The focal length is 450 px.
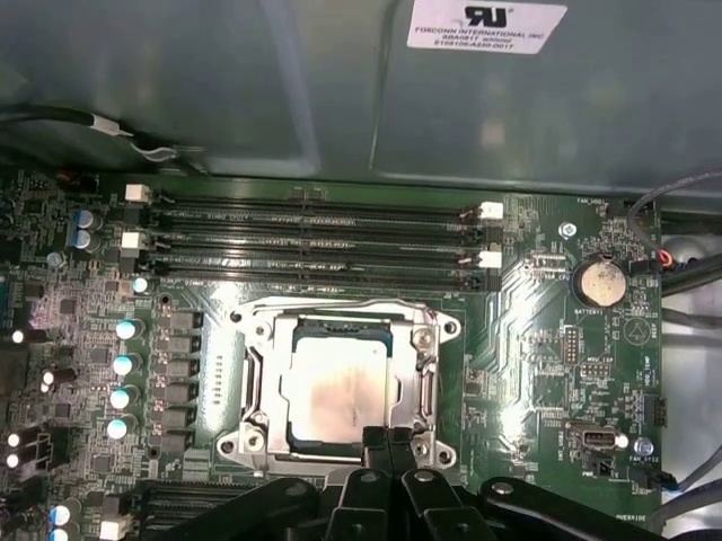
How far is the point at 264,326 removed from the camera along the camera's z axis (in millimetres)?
189

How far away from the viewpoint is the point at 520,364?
7.75 inches

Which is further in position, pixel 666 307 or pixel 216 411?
pixel 666 307

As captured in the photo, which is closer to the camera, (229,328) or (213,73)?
(213,73)

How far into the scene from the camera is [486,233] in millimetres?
185

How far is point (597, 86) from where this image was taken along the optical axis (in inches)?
4.52

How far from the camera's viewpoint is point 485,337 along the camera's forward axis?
197mm

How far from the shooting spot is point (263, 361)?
0.625ft

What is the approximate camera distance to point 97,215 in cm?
19.4

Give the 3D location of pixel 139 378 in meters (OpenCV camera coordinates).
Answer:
(-0.095, 0.045, 0.193)

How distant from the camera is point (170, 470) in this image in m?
0.190

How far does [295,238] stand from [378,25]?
0.114 meters

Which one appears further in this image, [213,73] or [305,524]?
[213,73]

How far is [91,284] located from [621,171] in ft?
0.749

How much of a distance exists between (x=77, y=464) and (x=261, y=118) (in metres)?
0.165

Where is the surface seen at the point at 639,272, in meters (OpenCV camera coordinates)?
(0.124, -0.001, 0.197)

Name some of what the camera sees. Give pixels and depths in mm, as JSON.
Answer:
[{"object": "silvery cpu cover", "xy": [428, 363], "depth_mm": 191}, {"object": "case wall", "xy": [340, 91], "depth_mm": 125}]
